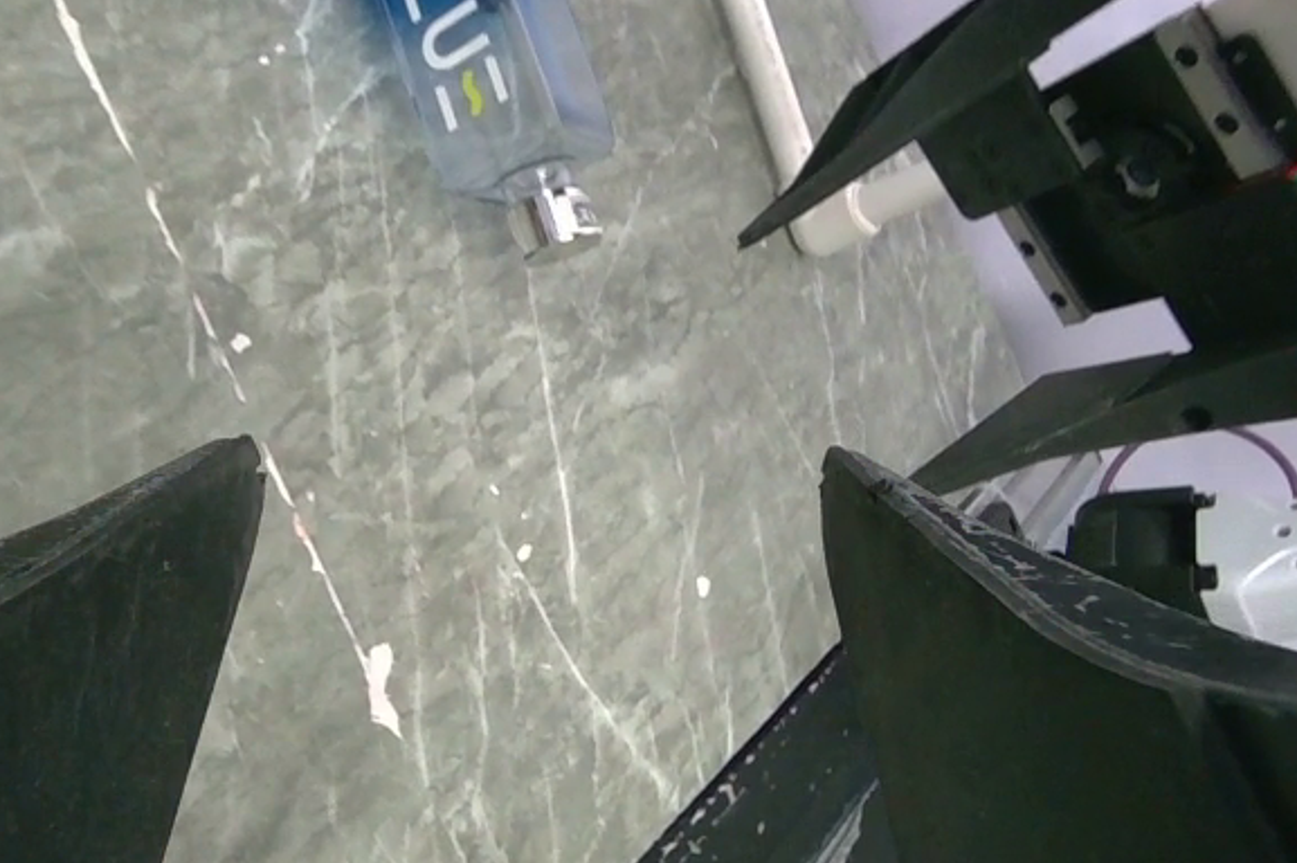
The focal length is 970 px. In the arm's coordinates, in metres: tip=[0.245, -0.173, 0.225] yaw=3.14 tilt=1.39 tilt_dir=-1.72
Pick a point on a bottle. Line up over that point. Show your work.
Bottle: pixel (491, 48)
Spot straight below the gripper: (123, 638)
Offset right in the image: about 0.066 m
Offset up in the image: about 0.216 m
Image right, in the arm's axes = (cos(yaw), sin(yaw)) = (cos(3.14), sin(3.14)) = (-1.000, 0.002)
Image up, in the arm's axes = (-sin(yaw), cos(yaw)) = (-0.002, -1.000)
Move = offset right * image right + offset up * image up = 0.066 * (-1.000, 0.002) + 0.216 * (-0.002, -1.000) = (-0.066, -0.216) m
Target = tip + move = (0.245, -0.173) + (-0.066, -0.216) = (0.179, -0.389) m
Distance to move = sqrt((-0.066)^2 + (-0.216)^2) = 0.226 m
Lined up before moving (within 0.02 m)? 0.226 >= 0.02, so no
